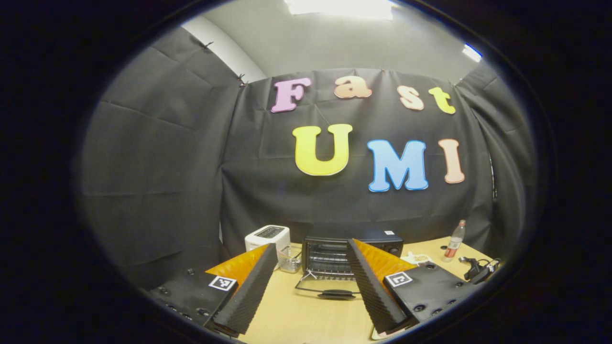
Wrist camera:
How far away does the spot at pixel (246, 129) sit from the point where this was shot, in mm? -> 1004 millimeters.
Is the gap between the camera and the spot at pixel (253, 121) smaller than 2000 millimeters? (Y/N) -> Y.
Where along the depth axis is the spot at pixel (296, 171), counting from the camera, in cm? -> 87 centimeters.
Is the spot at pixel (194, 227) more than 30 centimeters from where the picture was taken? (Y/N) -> Y.
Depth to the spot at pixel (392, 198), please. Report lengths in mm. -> 733 millimeters.
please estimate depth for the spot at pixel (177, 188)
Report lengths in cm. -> 60 centimeters.
